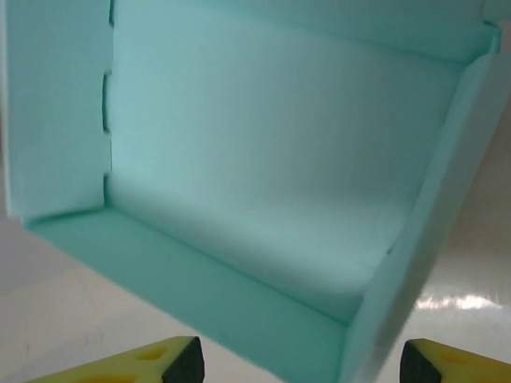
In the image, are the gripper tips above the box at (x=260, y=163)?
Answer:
No.
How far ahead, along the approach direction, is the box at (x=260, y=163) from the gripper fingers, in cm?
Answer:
The approach-axis offset between the TCP and the box at (x=260, y=163) is 6.7 cm.
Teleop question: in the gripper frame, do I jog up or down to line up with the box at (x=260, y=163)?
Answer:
In the gripper's own frame, pointing straight at the box at (x=260, y=163) requires the gripper to move up.
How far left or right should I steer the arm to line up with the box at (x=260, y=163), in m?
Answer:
Seen from the wrist camera, the box at (x=260, y=163) is offset from the fingertips by 0.016 m to the left.
